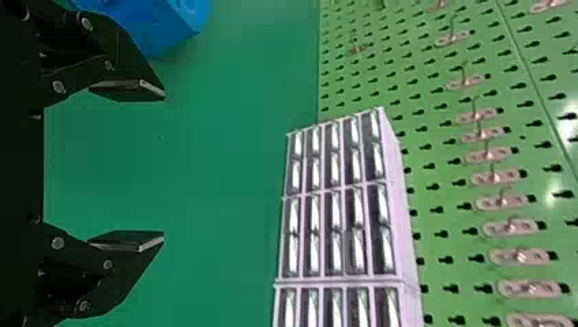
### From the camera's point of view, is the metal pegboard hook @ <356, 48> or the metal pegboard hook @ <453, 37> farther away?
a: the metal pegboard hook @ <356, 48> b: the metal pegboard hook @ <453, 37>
a

